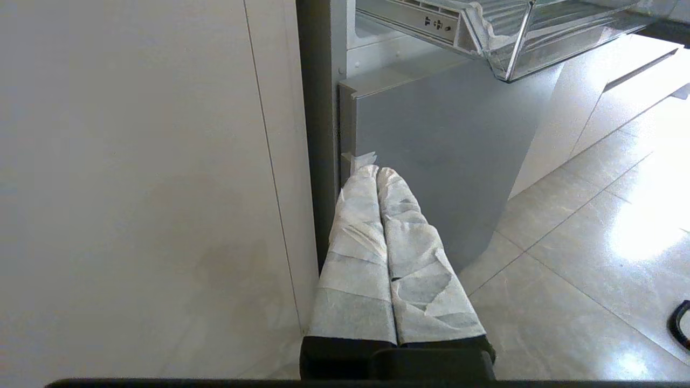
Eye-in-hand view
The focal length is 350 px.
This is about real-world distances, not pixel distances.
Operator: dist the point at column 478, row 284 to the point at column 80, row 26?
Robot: Best guess: 134.3 cm.
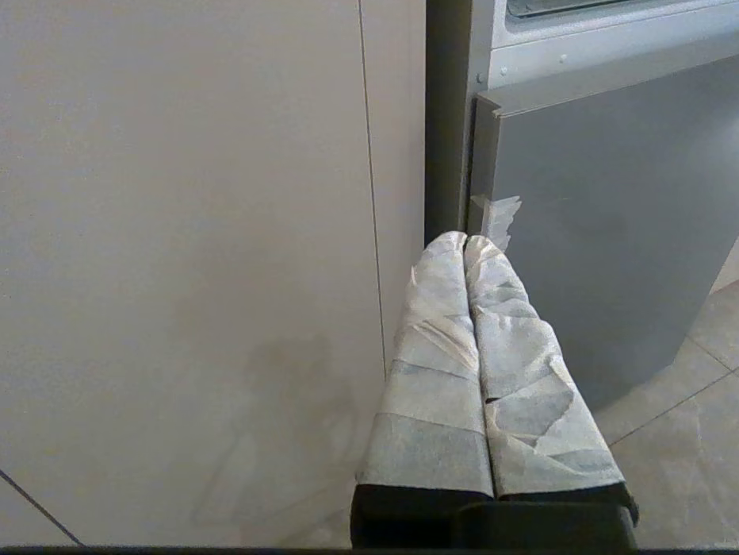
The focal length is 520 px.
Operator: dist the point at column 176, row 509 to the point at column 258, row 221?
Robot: Best guess: 57.7 cm.
